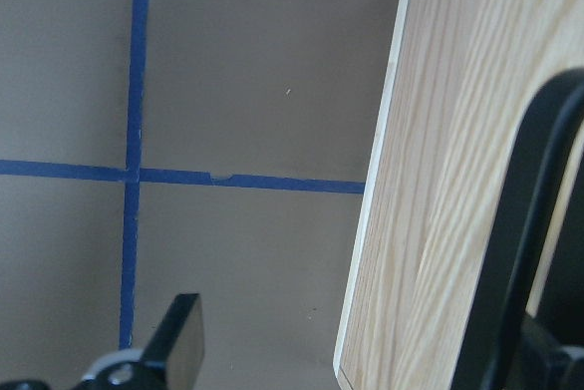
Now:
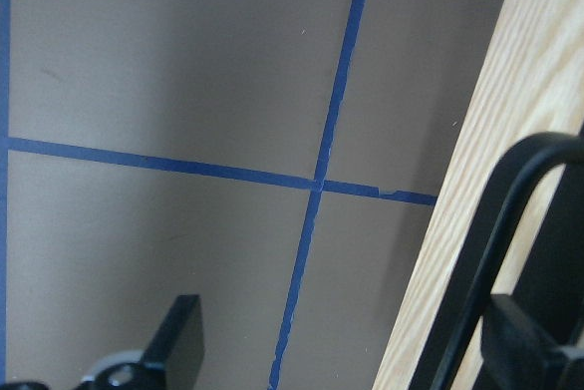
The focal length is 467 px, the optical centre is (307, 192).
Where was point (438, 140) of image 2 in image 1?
[272, 111]
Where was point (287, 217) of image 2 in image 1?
[101, 218]
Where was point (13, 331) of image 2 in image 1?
out of view
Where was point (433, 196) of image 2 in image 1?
[280, 178]
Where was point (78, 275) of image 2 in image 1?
out of view
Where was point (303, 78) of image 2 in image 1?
[89, 47]
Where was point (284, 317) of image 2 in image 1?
[120, 340]
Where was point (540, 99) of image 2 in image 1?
moved
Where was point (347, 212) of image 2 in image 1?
[176, 206]
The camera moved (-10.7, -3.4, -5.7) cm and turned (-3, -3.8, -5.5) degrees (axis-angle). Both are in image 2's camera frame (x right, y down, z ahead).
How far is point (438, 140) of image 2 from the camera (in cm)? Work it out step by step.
Match in image 1: (272, 111)
Lens distortion: small
Corrected for the turn = (272, 111) rotated by (3, 3.8, 5.5) degrees = (312, 84)
Shift in x = 312 − 438 = -126 px
Pixels from centre = 312 − 307 = 5 px
Depth = (focal length × move right − pixels from centre × move ahead) / shift = (467 × (-10.7) − 5 × (-5.7)) / (-126) = (-4996.9 − (-28.5)) / (-126) = -4968.4 / (-126) = 39.4 cm
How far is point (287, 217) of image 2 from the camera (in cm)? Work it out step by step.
Match in image 1: (101, 218)
Lens distortion: small
Corrected for the turn = (101, 218) rotated by (3, 3.8, 5.5) degrees = (137, 175)
Shift in x = 137 − 287 = -150 px
Pixels from centre = 137 − 307 = -170 px
Depth = (focal length × move right − pixels from centre × move ahead) / shift = (467 × (-10.7) − (-170) × (-5.7)) / (-150) = (-4996.9 − 969) / (-150) = -5965.9 / (-150) = 39.8 cm
